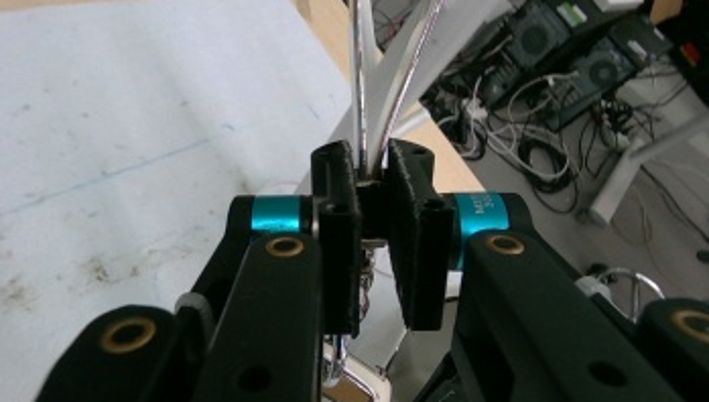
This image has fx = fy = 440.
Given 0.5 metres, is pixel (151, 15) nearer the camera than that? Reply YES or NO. YES.
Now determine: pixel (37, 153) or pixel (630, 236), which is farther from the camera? The more distant is pixel (630, 236).
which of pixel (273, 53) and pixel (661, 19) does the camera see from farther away Pixel (661, 19), I'd say.
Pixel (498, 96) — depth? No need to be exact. That's 1.4 metres.
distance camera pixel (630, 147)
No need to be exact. About 1.6 metres.
